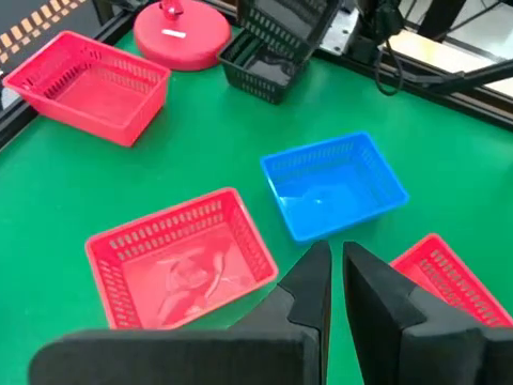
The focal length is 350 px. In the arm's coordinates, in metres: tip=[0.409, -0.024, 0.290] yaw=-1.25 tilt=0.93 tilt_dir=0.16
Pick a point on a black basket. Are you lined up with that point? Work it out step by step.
Black basket: pixel (255, 78)
Where the gripper would land if lowered straight down: (256, 365)
Error right in the picture: about -0.032 m
Error up in the picture: about 0.358 m
Picture right, in the arm's axes = (cos(yaw), sin(yaw)) = (cos(-1.25), sin(-1.25)) = (0.315, -0.949)
Picture up, in the arm's axes = (-sin(yaw), cos(yaw)) = (0.949, 0.315)
Move = error right * picture right + error up * picture up = -0.032 * (0.315, -0.949) + 0.358 * (0.949, 0.315) = (0.330, 0.143) m
New position = tip + move = (0.409, -0.024) + (0.330, 0.143) = (0.739, 0.119) m
Distance to move = sqrt(0.330^2 + 0.143^2) = 0.360 m
Lined up (within 0.02 m)? 0.360 >= 0.02, so no
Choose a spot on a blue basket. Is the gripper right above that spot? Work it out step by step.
Blue basket: pixel (335, 183)
Where the gripper would land if lowered straight down: (256, 365)
Error right in the picture: about 0.089 m
Error up in the picture: about 0.224 m
Picture right, in the arm's axes = (cos(yaw), sin(yaw)) = (cos(-1.25), sin(-1.25)) = (0.315, -0.949)
Picture up, in the arm's axes = (-sin(yaw), cos(yaw)) = (0.949, 0.315)
Move = error right * picture right + error up * picture up = 0.089 * (0.315, -0.949) + 0.224 * (0.949, 0.315) = (0.241, -0.014) m
New position = tip + move = (0.409, -0.024) + (0.241, -0.014) = (0.650, -0.038) m
Distance to move = sqrt(0.241^2 + (-0.014)^2) = 0.241 m
Lined up (within 0.02 m)? 0.241 >= 0.02, so no
